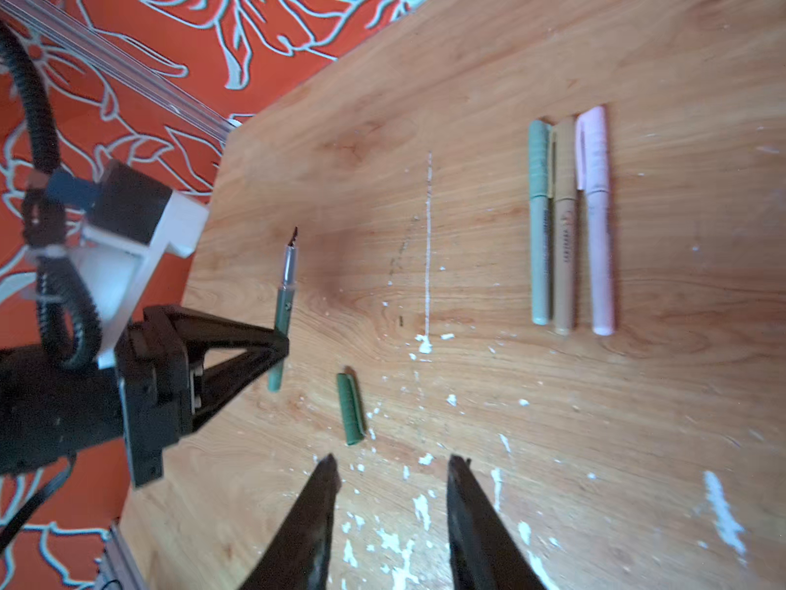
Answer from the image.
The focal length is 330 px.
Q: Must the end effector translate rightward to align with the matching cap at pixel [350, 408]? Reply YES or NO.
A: NO.
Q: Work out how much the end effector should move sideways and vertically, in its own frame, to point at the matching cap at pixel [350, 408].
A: 3.2 centimeters left, 12.9 centimeters down.
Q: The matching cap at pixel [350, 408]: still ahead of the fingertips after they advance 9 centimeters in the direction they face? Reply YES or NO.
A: YES.
